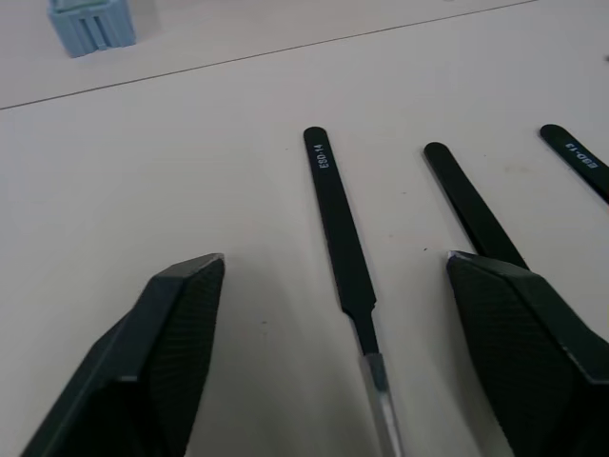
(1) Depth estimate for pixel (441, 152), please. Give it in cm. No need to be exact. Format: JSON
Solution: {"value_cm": 13}
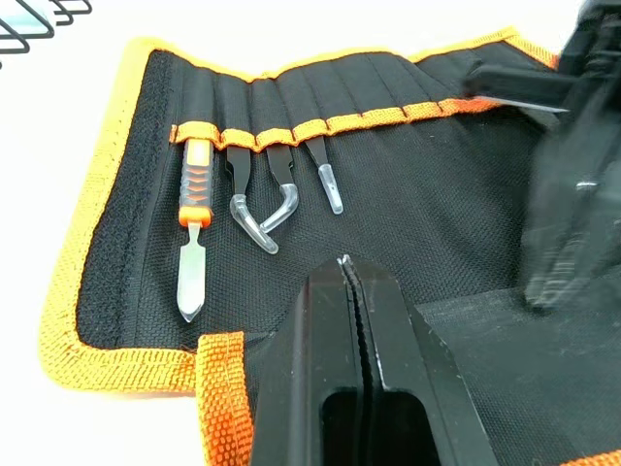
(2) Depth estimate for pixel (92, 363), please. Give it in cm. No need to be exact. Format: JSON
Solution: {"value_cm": 9}
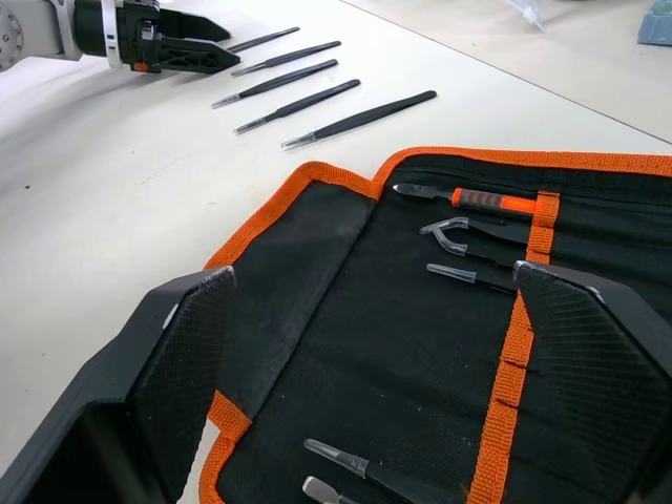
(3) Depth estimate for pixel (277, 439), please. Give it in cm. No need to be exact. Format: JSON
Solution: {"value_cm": 16}
